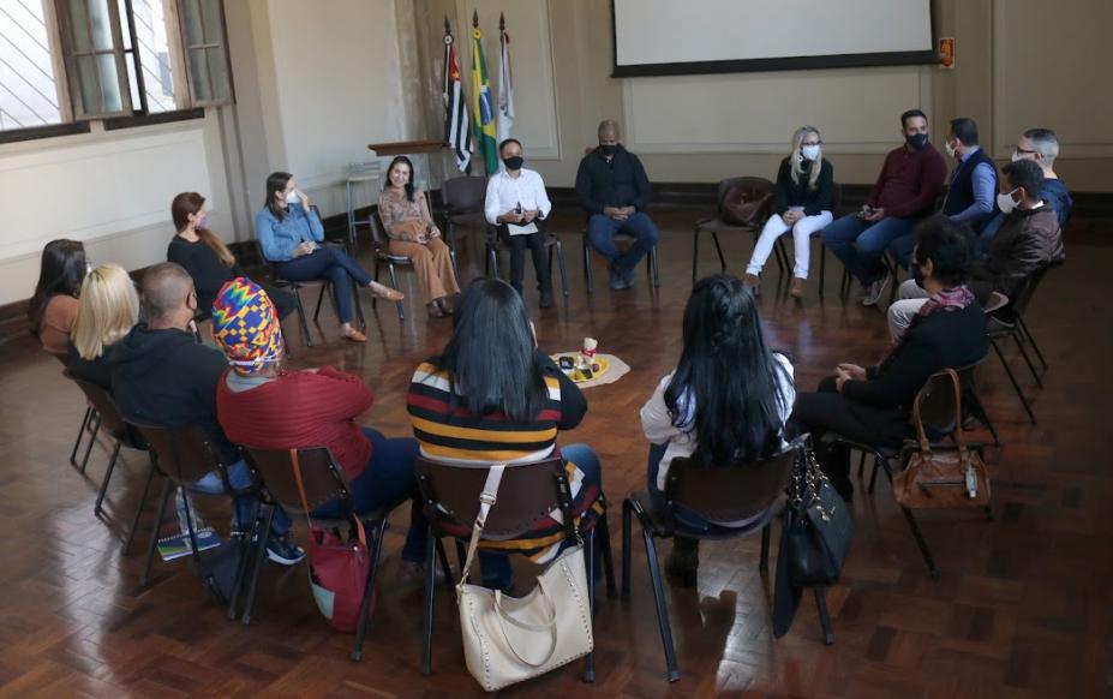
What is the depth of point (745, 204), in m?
7.85
